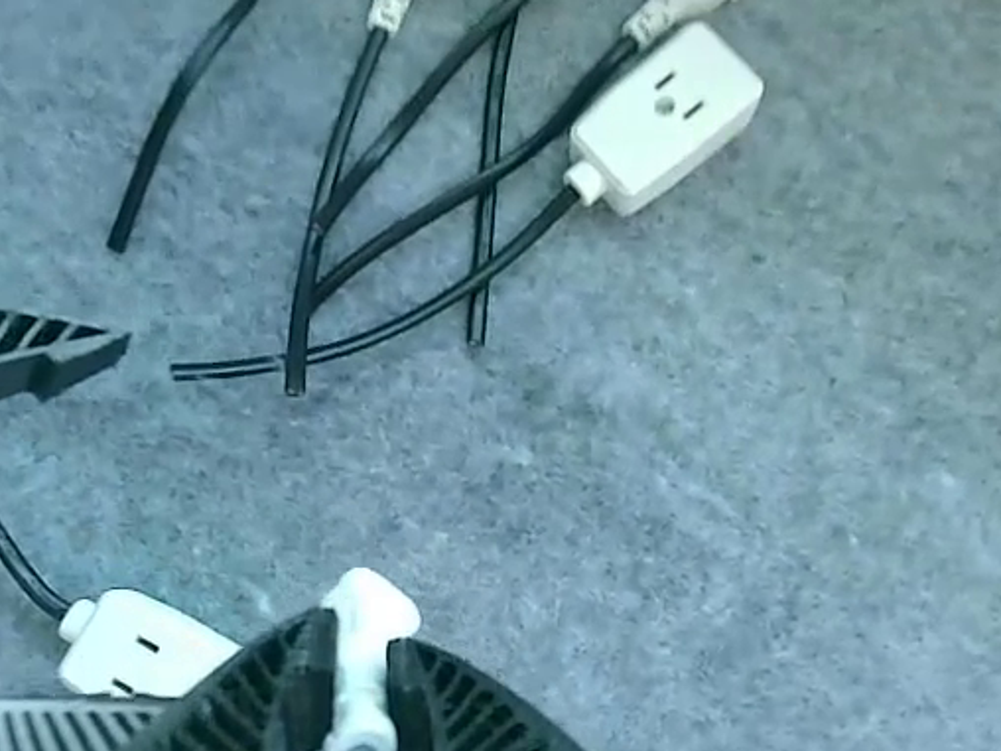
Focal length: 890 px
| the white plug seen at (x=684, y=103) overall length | 2 inches |
